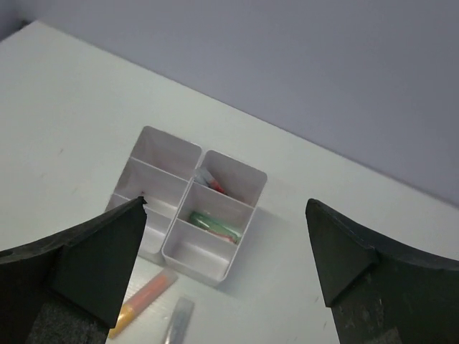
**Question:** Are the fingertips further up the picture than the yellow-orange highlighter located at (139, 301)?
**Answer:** yes

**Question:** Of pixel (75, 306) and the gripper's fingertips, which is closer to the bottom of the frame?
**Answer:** pixel (75, 306)

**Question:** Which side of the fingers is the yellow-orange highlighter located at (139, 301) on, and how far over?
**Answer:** left 13 cm

